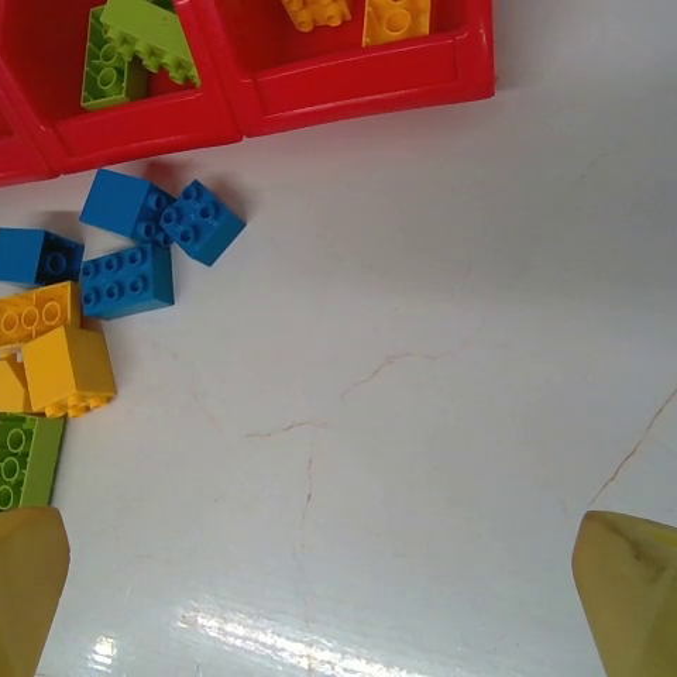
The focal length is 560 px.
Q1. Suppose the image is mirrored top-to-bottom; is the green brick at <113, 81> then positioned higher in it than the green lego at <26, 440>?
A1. No

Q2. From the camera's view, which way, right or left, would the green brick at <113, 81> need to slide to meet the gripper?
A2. Right

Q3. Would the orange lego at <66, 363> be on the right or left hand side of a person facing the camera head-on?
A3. Right

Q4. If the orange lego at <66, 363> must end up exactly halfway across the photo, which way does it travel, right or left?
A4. Right

